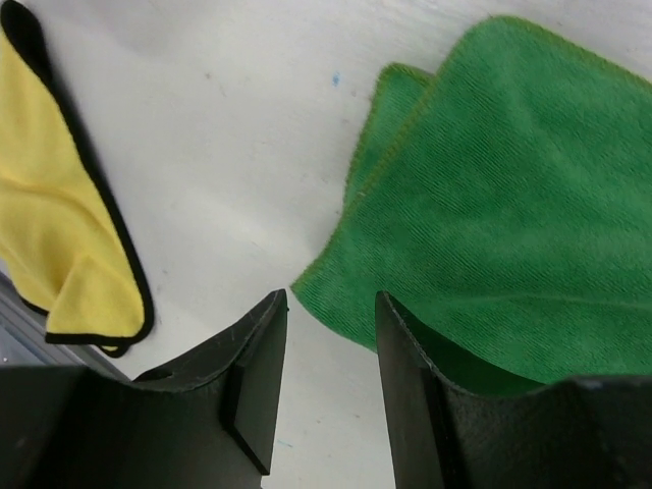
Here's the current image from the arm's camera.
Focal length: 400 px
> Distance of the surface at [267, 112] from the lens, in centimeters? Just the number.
20.4
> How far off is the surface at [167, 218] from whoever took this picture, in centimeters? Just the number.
27.7
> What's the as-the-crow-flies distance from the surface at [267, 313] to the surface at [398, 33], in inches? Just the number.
4.8
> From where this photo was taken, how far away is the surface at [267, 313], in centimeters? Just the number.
11.5
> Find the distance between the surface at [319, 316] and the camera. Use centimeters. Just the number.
20.0
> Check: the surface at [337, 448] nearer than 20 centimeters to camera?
no
